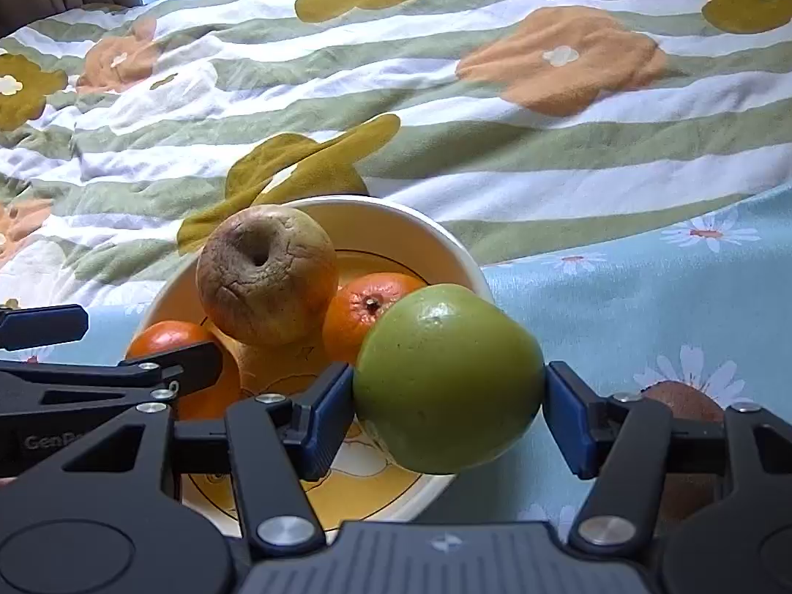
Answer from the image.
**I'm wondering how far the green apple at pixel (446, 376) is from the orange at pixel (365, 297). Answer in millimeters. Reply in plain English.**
roughly 122 millimetres

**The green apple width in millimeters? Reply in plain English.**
Something like 44 millimetres.

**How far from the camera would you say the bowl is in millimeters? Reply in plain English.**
I'd estimate 296 millimetres.

